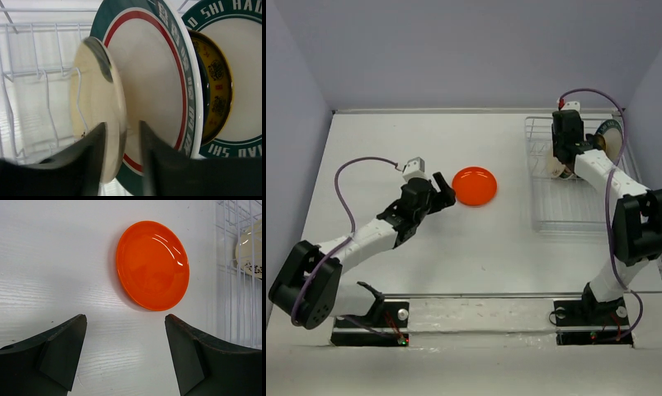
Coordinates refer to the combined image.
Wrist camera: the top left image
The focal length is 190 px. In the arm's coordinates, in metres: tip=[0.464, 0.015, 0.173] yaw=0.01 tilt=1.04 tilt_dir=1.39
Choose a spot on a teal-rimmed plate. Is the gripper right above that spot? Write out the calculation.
Teal-rimmed plate: pixel (151, 91)
Spot straight below the gripper: (122, 125)
Gap right in the picture ~ 0.025 m
Gap up in the picture ~ 0.030 m
Picture right, in the arm's axes = (cos(yaw), sin(yaw)) = (cos(0.01), sin(0.01)) = (1.000, 0.010)
Picture up, in the arm's axes = (-sin(yaw), cos(yaw)) = (-0.010, 1.000)
Move = gap right * picture right + gap up * picture up = 0.025 * (1.000, 0.010) + 0.030 * (-0.010, 1.000) = (0.025, 0.030) m
New position = tip + move = (0.464, 0.015) + (0.025, 0.030) = (0.489, 0.045) m
Length of the move = sqrt(0.025**2 + 0.030**2) = 0.039 m
Lined up (within 0.02 m)? 0.039 >= 0.02, so no
